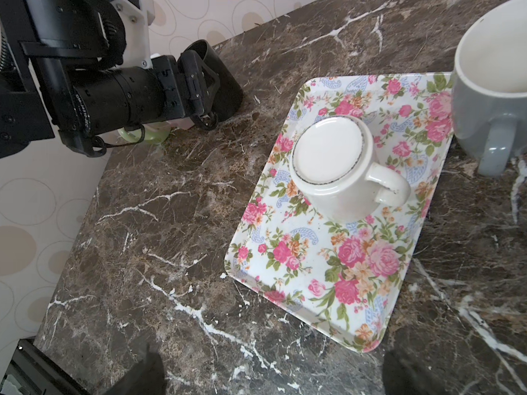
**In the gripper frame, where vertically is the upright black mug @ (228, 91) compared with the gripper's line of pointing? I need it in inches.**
3.2 up

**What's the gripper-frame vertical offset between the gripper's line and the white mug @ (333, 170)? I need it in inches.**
1.0 up

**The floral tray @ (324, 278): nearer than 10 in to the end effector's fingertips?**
Yes.

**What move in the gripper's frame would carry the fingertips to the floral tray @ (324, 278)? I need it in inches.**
2.3 right, 3.6 down, 6.4 forward

